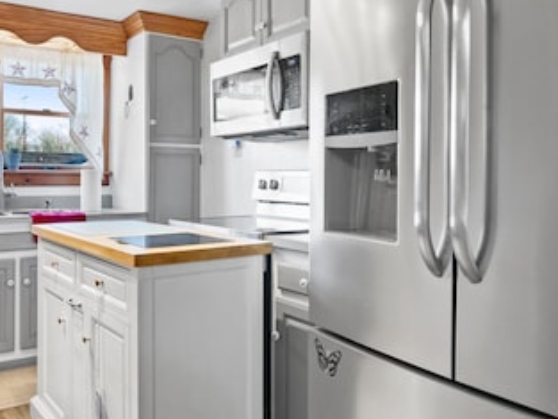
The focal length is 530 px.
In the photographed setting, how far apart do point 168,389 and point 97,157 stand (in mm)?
2681

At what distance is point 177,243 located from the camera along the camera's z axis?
1902 mm

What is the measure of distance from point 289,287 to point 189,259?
60 cm

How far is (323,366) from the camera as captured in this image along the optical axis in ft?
5.58

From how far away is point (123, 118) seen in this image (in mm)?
3998

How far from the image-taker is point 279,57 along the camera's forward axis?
8.57 feet

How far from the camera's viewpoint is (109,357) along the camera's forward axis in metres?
1.80

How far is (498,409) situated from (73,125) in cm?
347

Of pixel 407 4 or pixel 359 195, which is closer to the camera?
pixel 407 4

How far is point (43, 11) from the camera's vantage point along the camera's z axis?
3.52 metres

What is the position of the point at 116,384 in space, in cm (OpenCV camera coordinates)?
(-56, 59, 176)

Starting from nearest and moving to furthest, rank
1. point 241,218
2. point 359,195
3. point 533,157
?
point 533,157, point 359,195, point 241,218

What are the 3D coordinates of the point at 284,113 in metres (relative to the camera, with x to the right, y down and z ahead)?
(0.01, -0.47, 2.63)

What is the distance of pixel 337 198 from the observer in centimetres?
170

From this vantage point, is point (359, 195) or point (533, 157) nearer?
point (533, 157)

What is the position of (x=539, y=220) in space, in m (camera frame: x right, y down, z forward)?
(0.51, 0.02, 1.18)

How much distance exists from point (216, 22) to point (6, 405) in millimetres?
2910

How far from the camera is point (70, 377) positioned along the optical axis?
2.11 metres

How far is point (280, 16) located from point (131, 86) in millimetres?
1615

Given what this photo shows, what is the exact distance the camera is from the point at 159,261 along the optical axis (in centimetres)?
166

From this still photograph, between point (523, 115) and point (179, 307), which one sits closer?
point (523, 115)

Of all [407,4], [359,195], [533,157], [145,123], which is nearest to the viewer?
[533,157]

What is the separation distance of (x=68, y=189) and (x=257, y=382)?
259cm
